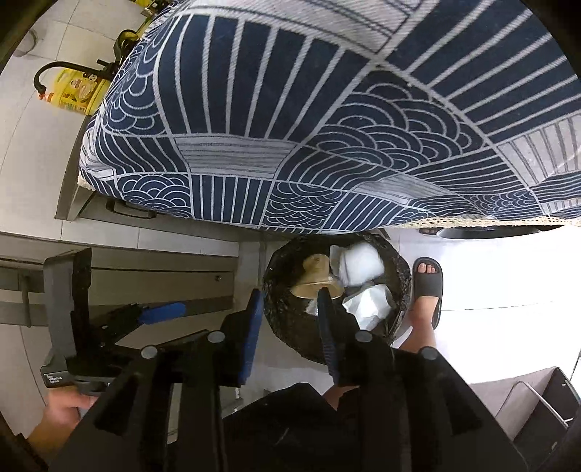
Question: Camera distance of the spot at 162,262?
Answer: About 757 millimetres.

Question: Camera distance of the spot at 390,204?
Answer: About 224 millimetres.

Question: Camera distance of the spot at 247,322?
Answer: About 93 millimetres.

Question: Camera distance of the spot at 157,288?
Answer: About 737 millimetres.

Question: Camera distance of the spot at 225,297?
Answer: About 1061 millimetres.

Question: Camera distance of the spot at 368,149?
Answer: About 110 millimetres.

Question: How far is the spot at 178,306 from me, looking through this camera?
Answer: It's about 230 millimetres away.

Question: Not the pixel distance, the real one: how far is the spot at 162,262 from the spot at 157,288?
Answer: approx 105 millimetres

